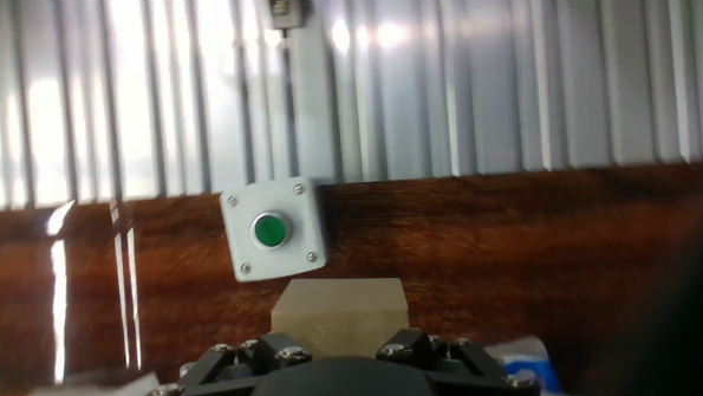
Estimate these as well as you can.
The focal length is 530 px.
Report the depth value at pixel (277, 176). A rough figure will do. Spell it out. forty-eight centimetres
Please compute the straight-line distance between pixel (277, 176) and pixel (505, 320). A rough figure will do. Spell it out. twenty-four centimetres
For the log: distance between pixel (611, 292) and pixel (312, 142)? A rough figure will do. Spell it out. thirty centimetres
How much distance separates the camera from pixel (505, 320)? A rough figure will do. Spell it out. forty-eight centimetres
